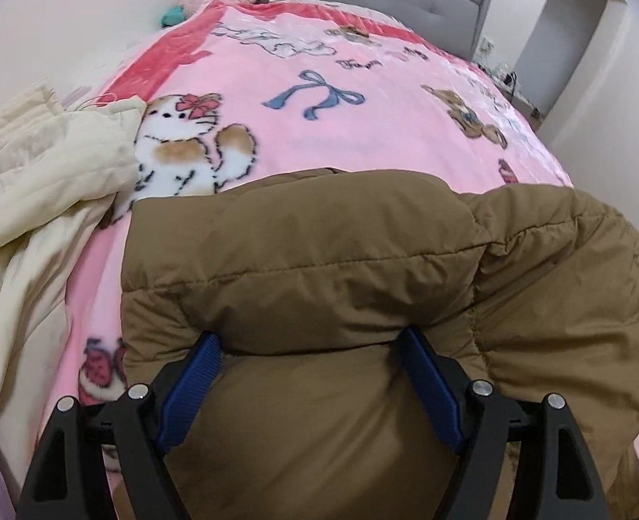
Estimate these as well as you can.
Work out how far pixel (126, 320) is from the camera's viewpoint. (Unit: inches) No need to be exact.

I'd say 4 in.

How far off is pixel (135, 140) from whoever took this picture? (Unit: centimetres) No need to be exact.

Approximately 25 cm.

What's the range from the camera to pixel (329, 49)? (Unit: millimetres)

Roughly 567 mm from the viewpoint.

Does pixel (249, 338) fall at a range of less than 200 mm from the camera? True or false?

True

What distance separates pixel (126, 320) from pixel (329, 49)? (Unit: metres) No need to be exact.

It's about 0.74 m.

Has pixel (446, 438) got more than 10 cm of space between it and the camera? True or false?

False

